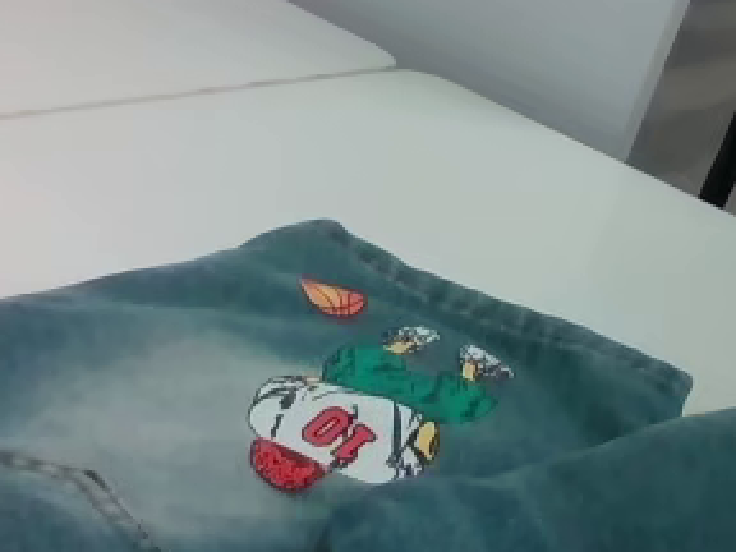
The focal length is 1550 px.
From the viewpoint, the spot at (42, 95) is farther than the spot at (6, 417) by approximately 274 mm.
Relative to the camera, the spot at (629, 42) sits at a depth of 988 mm.
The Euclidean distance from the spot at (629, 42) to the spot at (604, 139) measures 65 mm.
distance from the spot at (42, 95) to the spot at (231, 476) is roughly 321 mm
